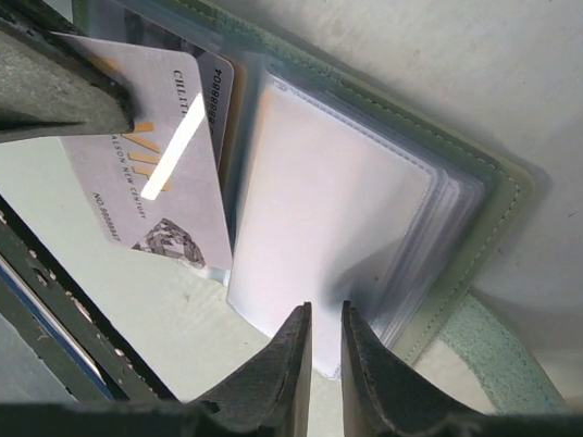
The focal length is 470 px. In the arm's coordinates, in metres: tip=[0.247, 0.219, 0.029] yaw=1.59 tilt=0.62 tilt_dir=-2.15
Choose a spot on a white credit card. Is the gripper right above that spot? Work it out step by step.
White credit card: at (171, 225)
Spot straight below the gripper: (334, 304)
Gap right in the picture ≈ -0.066 m
Gap up in the picture ≈ 0.014 m
Picture right, in the arm's axes = (cos(yaw), sin(yaw)) = (cos(1.59), sin(1.59)) = (-0.019, 1.000)
Picture up, in the arm's axes = (-sin(yaw), cos(yaw)) = (-1.000, -0.019)
Move = gap right × picture right + gap up × picture up = -0.066 × (-0.019, 1.000) + 0.014 × (-1.000, -0.019) = (-0.013, -0.066) m
New position = tip + move = (0.247, 0.219) + (-0.013, -0.066) = (0.234, 0.153) m
Distance to move = √((-0.013)² + (-0.066)²) = 0.067 m
Lined up (within 0.02 m)? 0.067 ≥ 0.02, so no
